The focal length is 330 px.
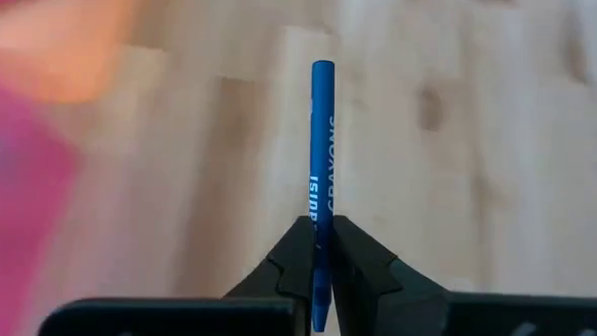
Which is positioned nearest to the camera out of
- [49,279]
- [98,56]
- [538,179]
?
[49,279]

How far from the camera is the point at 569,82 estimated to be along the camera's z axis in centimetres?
23.6

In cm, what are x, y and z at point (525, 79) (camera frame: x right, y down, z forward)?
(16.2, -6.3, 23.6)

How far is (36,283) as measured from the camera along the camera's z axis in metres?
0.182

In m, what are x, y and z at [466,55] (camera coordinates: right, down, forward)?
(0.123, -0.082, 0.241)

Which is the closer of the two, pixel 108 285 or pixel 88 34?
pixel 108 285

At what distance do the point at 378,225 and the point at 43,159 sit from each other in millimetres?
216

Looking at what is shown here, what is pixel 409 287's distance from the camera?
6.2 cm

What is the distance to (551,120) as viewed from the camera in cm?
22.6

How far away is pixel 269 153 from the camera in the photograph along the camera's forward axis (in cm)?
21.2

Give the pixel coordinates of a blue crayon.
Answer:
(321, 143)

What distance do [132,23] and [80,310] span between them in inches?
10.28

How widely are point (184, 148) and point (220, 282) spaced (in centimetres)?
8.7

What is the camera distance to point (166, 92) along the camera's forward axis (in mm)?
225

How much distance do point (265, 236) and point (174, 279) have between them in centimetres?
5.7

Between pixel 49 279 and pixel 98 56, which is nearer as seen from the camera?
pixel 49 279

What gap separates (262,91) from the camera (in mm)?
227

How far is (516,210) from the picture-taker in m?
0.204
